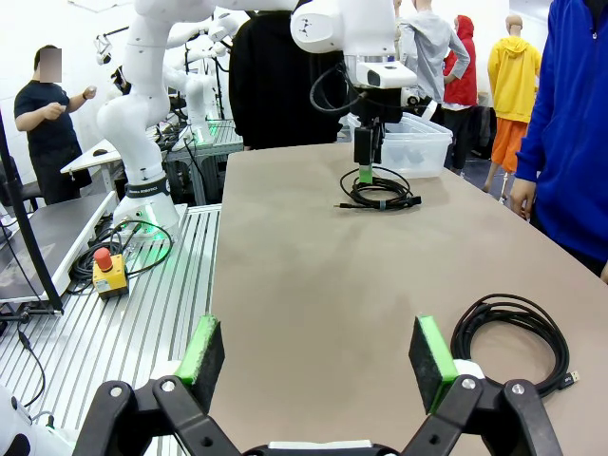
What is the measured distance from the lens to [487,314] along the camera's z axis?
0.367 m

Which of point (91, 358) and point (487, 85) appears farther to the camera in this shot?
point (487, 85)

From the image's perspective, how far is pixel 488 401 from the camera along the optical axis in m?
0.092

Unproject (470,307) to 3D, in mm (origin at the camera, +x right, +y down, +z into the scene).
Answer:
(198, 84, 375)

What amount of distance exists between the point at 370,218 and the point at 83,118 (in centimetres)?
343.4

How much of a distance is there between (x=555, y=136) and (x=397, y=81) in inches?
17.97

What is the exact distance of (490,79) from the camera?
8.290 feet

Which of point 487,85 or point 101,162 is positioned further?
point 487,85

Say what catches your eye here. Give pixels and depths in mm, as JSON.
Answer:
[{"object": "metal floor", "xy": [181, 286], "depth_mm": 714}]

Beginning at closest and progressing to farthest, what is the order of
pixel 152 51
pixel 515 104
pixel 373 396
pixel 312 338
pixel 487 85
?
pixel 373 396
pixel 312 338
pixel 152 51
pixel 515 104
pixel 487 85

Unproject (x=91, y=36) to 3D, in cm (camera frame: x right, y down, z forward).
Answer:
(-219.9, -206.0, 255.8)

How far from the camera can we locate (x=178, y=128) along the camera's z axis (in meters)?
2.321

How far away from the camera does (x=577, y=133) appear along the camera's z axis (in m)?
0.524

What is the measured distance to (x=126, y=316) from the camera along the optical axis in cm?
62.2

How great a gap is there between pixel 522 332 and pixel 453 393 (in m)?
0.344

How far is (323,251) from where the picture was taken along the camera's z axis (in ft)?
1.756

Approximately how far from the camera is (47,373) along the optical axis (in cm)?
46.7

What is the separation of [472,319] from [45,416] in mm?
656
